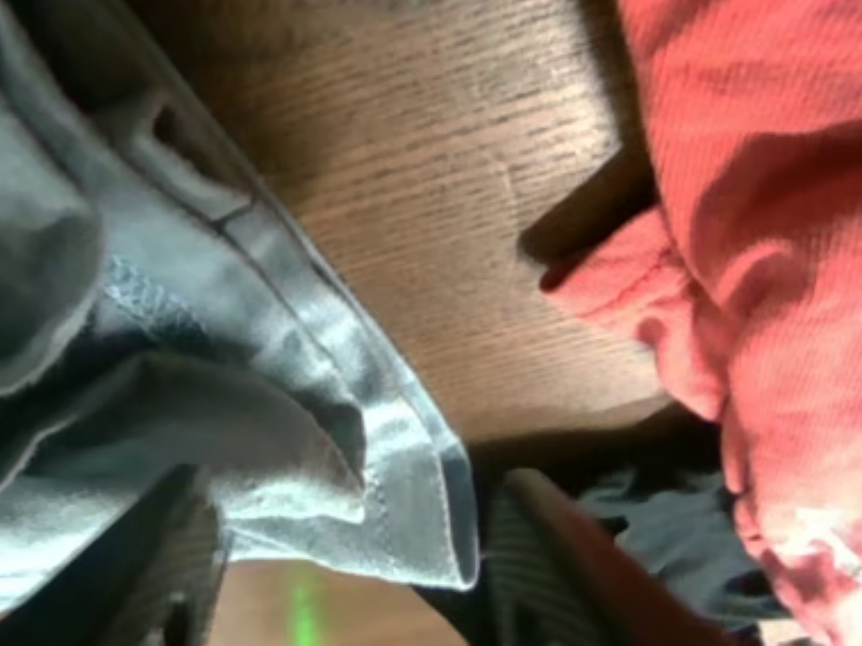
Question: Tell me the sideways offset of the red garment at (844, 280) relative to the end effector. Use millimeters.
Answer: My estimate is 58 millimeters to the right.

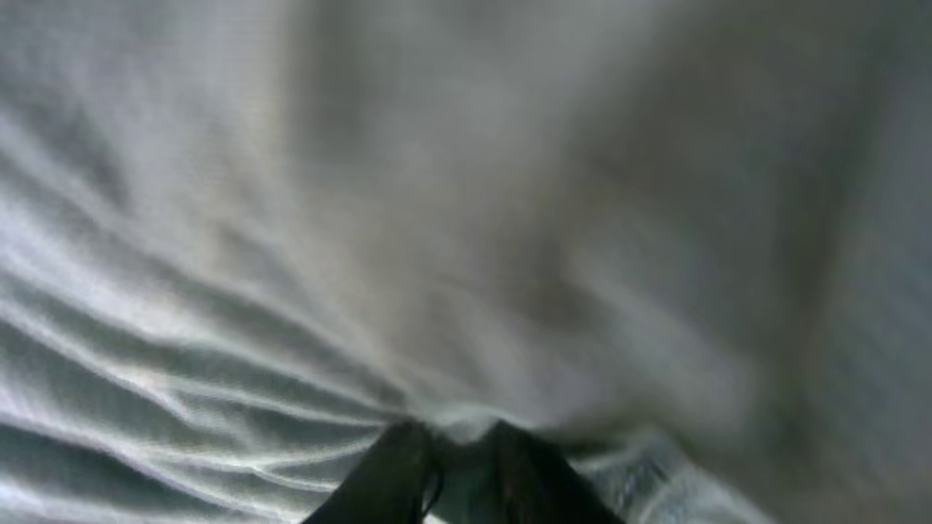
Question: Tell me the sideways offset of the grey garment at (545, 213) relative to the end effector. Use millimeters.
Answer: My estimate is 13 millimeters to the right.

